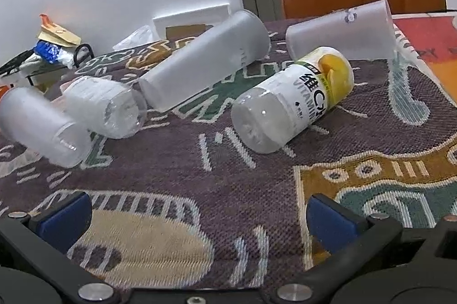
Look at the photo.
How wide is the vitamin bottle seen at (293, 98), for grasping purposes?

~5.9 cm

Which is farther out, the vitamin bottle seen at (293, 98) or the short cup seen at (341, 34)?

The short cup

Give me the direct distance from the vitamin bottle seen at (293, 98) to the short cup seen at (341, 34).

~18.3 cm

